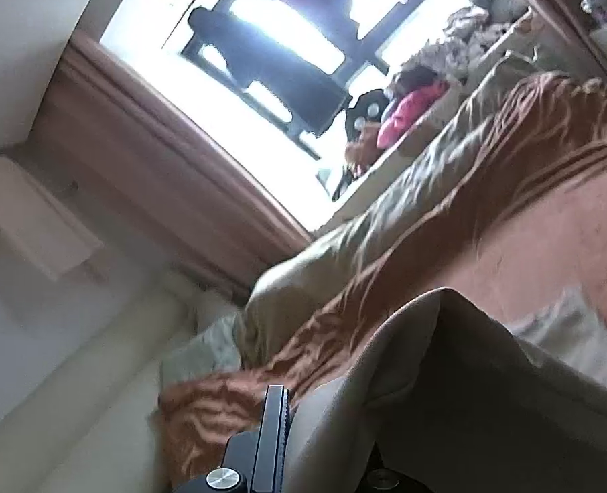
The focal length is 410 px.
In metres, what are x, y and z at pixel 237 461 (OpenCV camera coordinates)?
(-0.015, 0.047, 0.083)

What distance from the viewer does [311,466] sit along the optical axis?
6.9 centimetres

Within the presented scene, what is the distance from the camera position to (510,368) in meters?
0.094

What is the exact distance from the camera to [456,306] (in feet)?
0.295

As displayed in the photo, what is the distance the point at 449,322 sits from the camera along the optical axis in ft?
0.297

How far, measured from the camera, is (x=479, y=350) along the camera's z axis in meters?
0.093

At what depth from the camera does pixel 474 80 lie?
953 millimetres

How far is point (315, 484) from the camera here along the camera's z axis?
0.067m

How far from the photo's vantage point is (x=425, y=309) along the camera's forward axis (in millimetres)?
87

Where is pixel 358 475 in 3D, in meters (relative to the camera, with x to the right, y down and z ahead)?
(0.011, 0.044, 0.071)

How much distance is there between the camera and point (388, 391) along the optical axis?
0.081m

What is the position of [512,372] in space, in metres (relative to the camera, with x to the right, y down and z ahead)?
(0.054, 0.031, 0.094)
